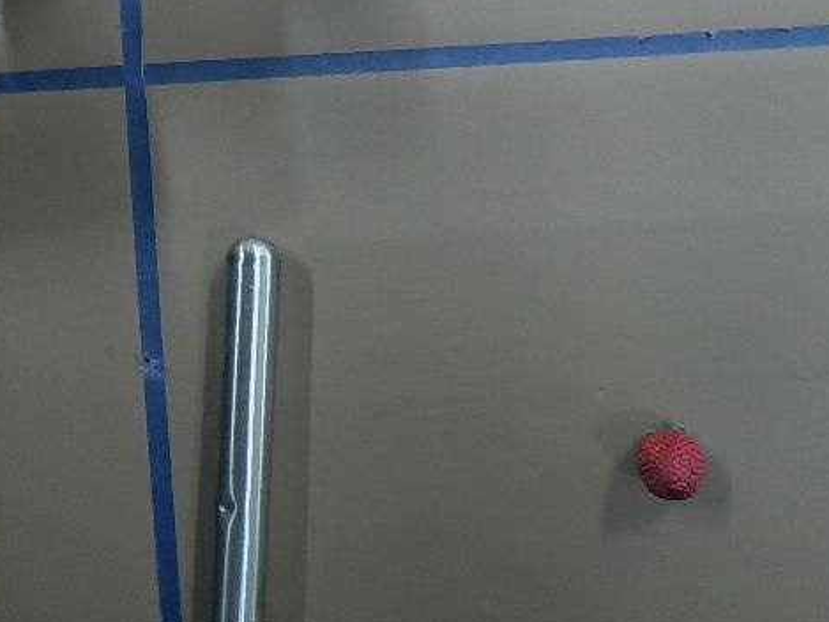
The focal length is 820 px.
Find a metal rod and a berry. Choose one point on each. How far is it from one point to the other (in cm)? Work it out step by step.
Metal rod: at (251, 262), depth ≈ 36.0 cm
Berry: at (669, 458), depth ≈ 35.6 cm
Difference across the image ≈ 20.0 cm
Depth difference = 36.0 - 35.6 = 0.4 cm
Distance = sqrt(difference across the image^2 + depth difference^2) = sqrt(20.0^2 + 0.4^2) = 20.0 cm
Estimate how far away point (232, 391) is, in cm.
36.1
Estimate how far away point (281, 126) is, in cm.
37.7
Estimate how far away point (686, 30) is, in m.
0.378
